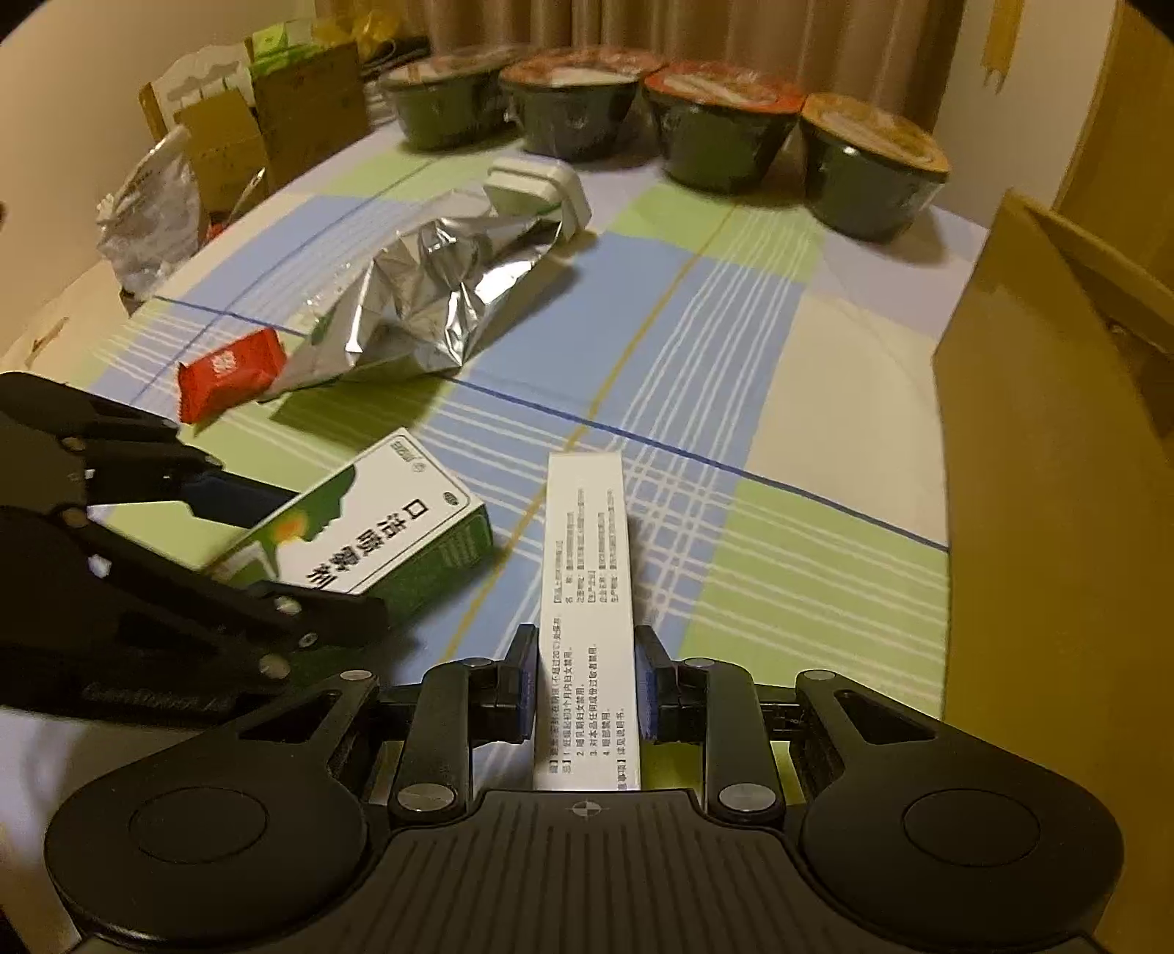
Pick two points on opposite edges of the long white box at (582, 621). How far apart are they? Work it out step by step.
Physical size ~ 2.3 cm
Endpoints: (540, 621), (632, 621)
Apparent size = 632 - 540 = 92 px
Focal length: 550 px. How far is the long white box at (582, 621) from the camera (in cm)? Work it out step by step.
Distance from the camera = focal length * physical size / apparent size = 550 * 2.3 / 92 = 13.8 cm
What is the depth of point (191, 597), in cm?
10.0
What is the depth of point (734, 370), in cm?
27.3
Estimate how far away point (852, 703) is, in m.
0.079
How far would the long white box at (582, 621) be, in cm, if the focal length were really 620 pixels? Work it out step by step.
Distance from the camera = focal length * physical size / apparent size = 620 * 2.3 / 92 = 15.5 cm
